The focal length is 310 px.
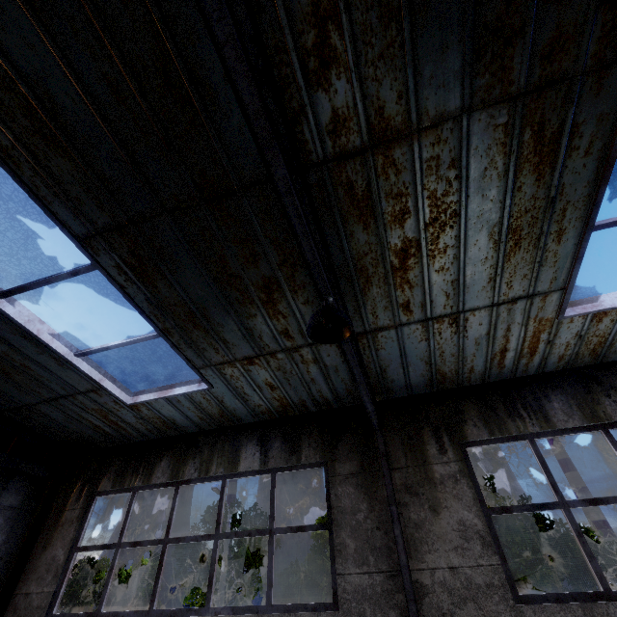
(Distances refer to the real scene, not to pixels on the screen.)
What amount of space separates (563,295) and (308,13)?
4.78 meters

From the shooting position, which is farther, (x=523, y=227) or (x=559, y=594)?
(x=559, y=594)

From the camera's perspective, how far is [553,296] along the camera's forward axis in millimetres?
4531

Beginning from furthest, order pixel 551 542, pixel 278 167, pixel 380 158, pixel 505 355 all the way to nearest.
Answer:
pixel 551 542 > pixel 505 355 > pixel 380 158 > pixel 278 167

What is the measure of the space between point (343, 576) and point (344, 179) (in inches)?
227

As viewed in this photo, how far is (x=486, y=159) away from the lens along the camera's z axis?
325 centimetres

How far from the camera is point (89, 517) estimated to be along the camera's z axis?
6797mm

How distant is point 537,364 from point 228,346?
556cm

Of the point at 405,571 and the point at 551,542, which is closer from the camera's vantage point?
the point at 405,571

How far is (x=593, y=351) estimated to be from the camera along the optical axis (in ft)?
17.7

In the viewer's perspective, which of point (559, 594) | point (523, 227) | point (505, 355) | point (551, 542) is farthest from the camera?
point (551, 542)

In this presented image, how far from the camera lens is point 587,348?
5.33 meters

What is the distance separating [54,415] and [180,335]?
4.26 meters

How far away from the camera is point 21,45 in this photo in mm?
2609

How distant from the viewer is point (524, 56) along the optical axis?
2682 mm

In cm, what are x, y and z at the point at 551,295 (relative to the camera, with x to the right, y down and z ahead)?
(357, -19, 452)

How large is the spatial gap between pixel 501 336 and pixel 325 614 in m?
5.07

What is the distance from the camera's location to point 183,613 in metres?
5.16

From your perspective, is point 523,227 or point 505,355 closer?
point 523,227

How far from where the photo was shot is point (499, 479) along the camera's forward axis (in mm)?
79125

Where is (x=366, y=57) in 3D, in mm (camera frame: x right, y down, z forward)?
(506, -2180, 2678)

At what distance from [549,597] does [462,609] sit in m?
1.14

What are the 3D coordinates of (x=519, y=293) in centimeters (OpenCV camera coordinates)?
(306, -22, 449)
